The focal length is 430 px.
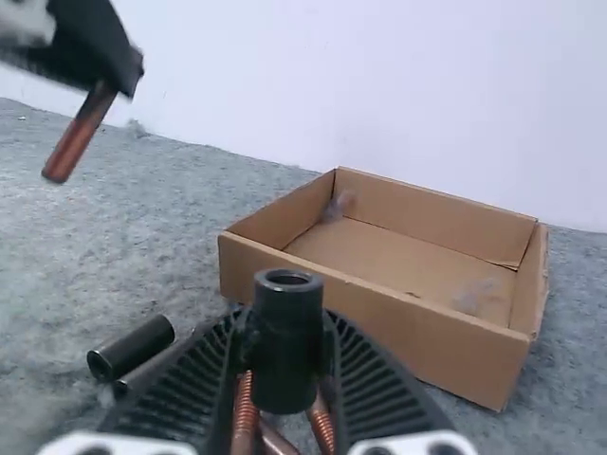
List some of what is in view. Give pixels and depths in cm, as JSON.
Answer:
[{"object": "short black cylindrical sleeve", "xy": [285, 364], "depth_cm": 11.1}]

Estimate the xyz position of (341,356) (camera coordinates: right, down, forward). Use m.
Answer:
(0.007, 0.030, 0.099)

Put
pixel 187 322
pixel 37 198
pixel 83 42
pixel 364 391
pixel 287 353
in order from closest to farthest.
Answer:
pixel 364 391 → pixel 287 353 → pixel 83 42 → pixel 187 322 → pixel 37 198

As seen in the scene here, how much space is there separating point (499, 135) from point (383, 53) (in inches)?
5.20

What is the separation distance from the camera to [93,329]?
21.7 centimetres

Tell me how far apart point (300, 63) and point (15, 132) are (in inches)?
13.21

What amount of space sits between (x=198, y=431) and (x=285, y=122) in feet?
1.368

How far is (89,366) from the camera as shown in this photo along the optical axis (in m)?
0.189

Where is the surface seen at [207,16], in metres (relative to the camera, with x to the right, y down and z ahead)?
(-0.111, -0.221, 0.449)

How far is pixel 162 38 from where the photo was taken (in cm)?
47.5

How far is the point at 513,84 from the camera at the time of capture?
37.7 cm

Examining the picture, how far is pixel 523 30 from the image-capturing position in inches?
14.11

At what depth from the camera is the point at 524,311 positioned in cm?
23.6

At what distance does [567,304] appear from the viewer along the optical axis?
28.7 cm

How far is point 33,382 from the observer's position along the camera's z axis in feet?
0.602

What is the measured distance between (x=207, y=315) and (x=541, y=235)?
0.741 feet

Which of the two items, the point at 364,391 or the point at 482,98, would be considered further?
the point at 482,98

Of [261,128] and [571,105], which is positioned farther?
[261,128]
